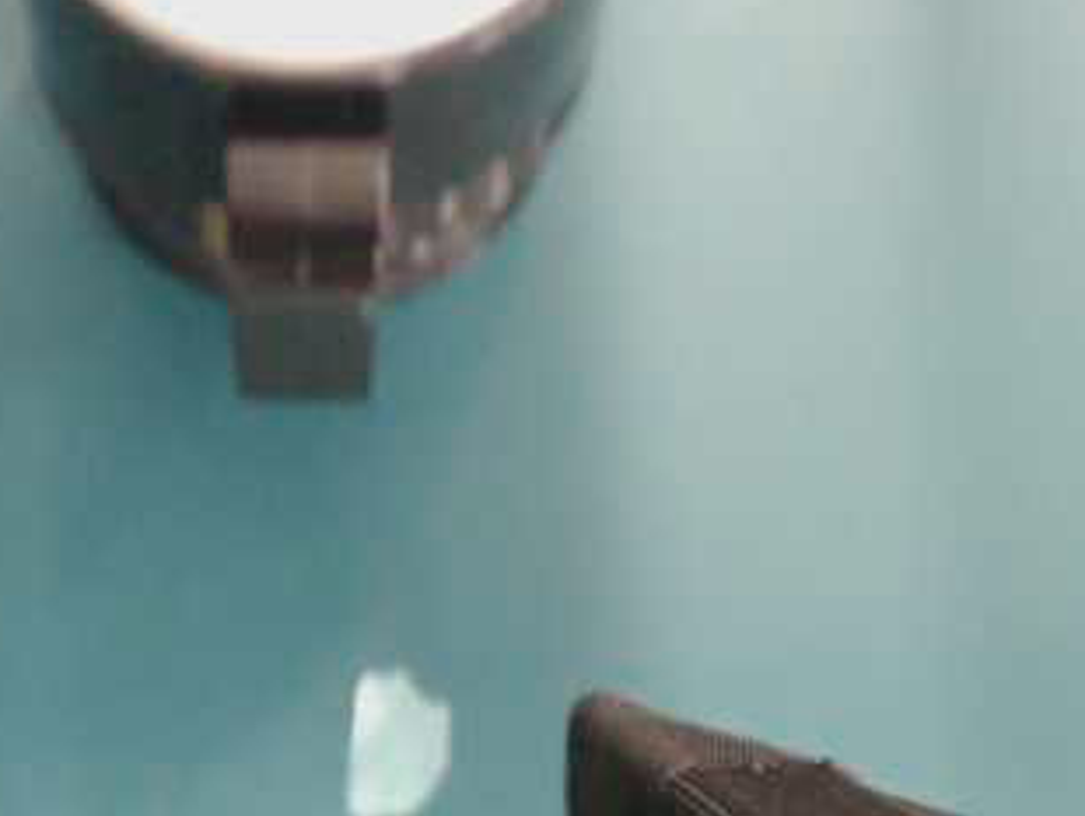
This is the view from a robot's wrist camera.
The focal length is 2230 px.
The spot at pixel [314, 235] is 2.5 inches above the table.
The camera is 10.6 inches above the table.
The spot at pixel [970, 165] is 0.0 inches above the table.
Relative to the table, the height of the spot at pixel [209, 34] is 2.7 inches.
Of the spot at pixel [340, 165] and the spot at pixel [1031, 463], the spot at pixel [340, 165] is higher.
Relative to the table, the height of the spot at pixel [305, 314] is 2.2 inches.
